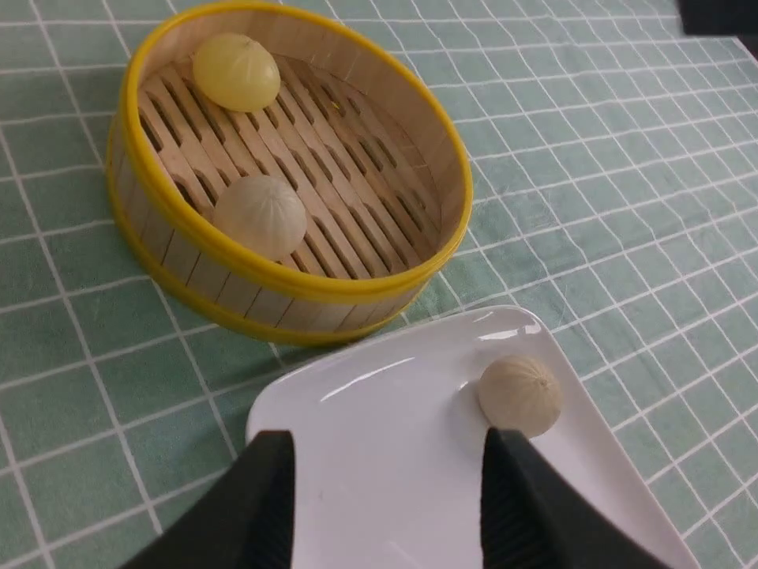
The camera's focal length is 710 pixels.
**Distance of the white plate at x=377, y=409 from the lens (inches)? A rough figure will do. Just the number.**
16

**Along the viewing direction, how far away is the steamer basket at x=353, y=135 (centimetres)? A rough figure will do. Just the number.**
49

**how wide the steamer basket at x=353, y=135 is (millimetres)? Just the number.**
198

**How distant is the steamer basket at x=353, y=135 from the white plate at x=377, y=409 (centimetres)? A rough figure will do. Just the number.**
20

